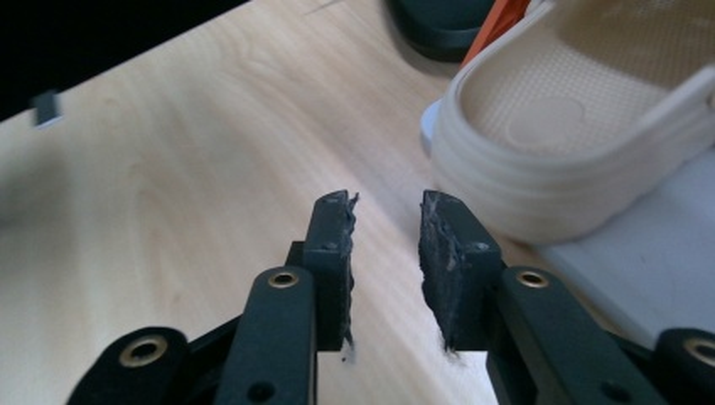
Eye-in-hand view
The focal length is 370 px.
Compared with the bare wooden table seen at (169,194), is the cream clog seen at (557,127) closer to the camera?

Yes

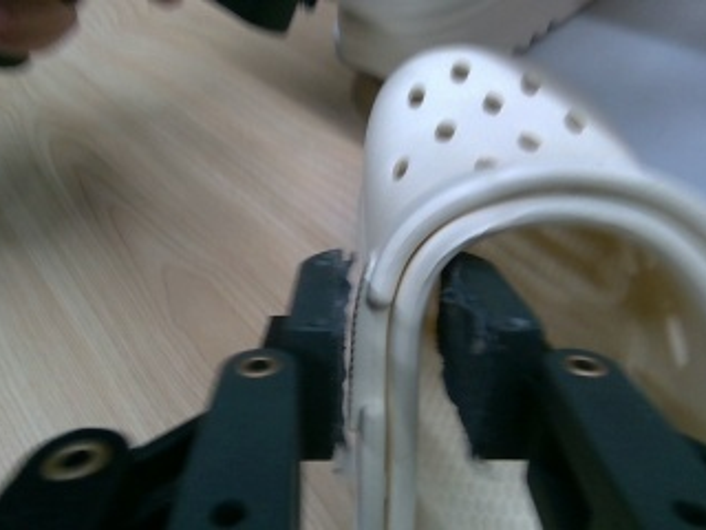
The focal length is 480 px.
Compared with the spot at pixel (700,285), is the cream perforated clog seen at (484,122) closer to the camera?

No

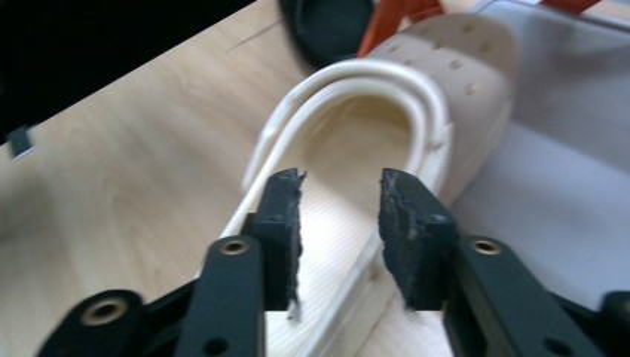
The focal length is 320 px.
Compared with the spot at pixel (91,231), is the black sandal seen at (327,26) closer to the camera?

No

